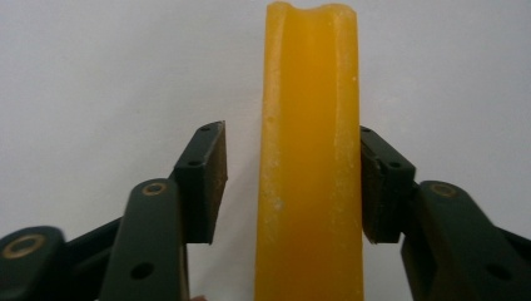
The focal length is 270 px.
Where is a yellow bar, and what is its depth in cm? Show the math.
Pixel: (308, 243)
Endpoints: (262, 151), (360, 151)
Size in pixels = 360 - 262 = 98 px
Actual size ≈ 2.7 cm
Depth = focal length × actual size / size in pixels = 270 × 2.7 / 98 = 7.4 cm
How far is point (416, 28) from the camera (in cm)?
15.9
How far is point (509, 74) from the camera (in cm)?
15.5
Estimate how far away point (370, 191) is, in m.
0.08
